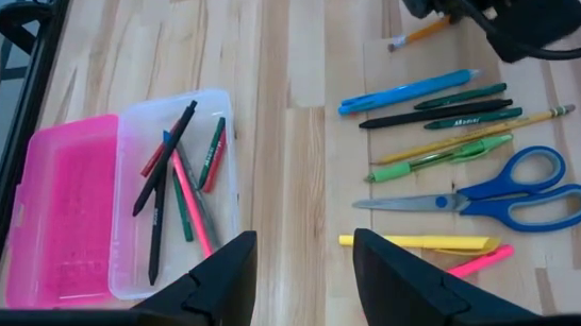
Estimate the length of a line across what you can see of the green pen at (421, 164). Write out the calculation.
Actual span: about 13.8 cm
Edges: (367, 181), (510, 139)
Span in pixels = sqrt((510 - 367)^2 + (181 - 139)^2) = 149 px
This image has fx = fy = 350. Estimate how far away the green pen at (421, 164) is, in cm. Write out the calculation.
Distance from the camera = focal length * actual span / span in pixels = 350 * 13.8 / 149 = 32.4 cm
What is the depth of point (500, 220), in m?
0.303
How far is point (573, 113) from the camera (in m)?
0.319
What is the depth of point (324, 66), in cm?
39.7
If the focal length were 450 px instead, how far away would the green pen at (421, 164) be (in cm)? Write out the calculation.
Distance from the camera = focal length * actual span / span in pixels = 450 * 13.8 / 149 = 41.7 cm
